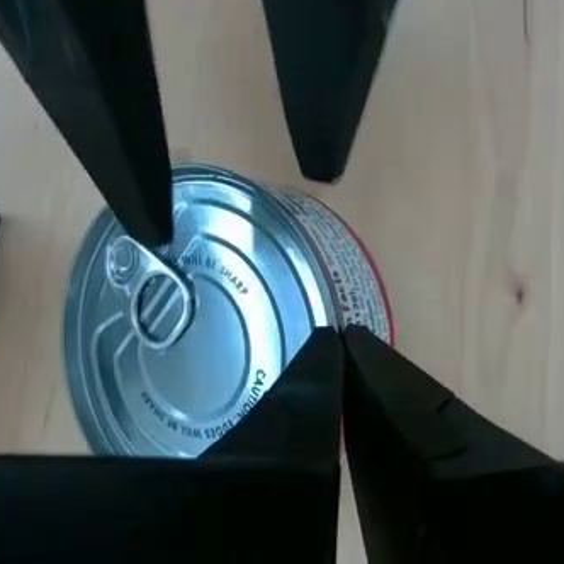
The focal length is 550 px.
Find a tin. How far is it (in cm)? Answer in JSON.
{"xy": [196, 311], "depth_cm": 12.3}
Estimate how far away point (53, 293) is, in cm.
18.6
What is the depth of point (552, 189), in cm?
17.6
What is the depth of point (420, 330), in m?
0.169
